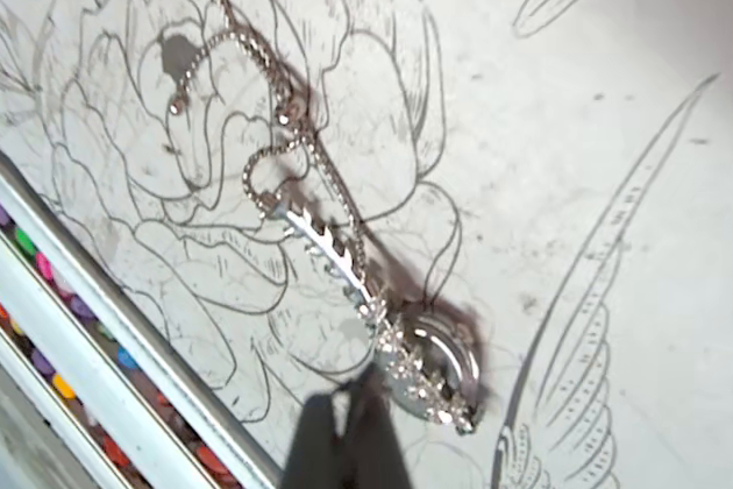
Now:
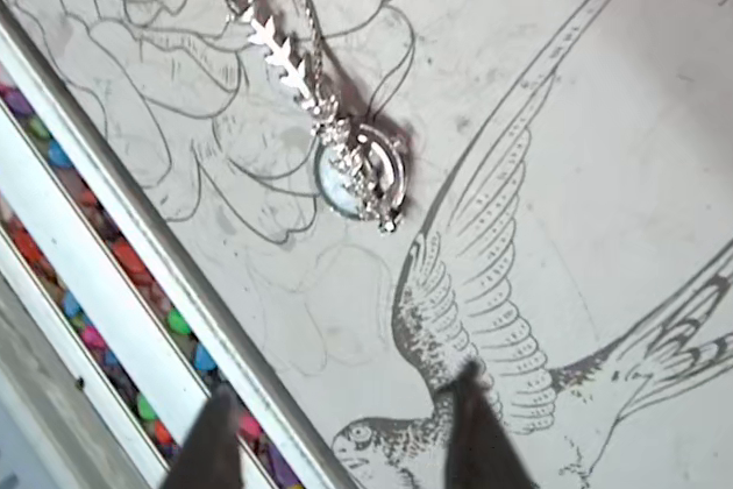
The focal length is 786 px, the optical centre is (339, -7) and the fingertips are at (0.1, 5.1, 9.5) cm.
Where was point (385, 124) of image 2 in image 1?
[445, 311]
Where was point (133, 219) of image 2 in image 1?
[208, 421]
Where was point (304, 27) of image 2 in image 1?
[341, 212]
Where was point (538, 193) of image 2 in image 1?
[629, 377]
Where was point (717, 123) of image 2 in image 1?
out of view
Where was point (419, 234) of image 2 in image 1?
[504, 427]
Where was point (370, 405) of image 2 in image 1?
out of view
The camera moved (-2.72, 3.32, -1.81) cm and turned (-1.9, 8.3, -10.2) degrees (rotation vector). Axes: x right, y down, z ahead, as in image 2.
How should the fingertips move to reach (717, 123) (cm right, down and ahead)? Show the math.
In image 1: out of view, so can't triangulate
Depth by eye ≈ 18.6 cm
Right of the camera ≈ 9.0 cm
Down from the camera ≈ 2.9 cm
Offset = (right, down, depth) - fingertips = (9.0, 2.9, 18.6) - (0.1, 5.1, 9.5) = (8.9, -2.2, 9.1) cm
Would closing now pinch that exact spot? no
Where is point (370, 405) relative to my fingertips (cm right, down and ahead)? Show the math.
In image 1: out of view, so can't triangulate
Depth by eye ≈ 22.6 cm
Right of the camera ≈ 0.9 cm
Down from the camera ≈ 11.1 cm
Offset = (right, down, depth) - fingertips = (0.9, 11.1, 22.6) - (0.1, 5.1, 9.5) = (0.8, 6.0, 13.1) cm
Would closing now pinch that exact spot? no
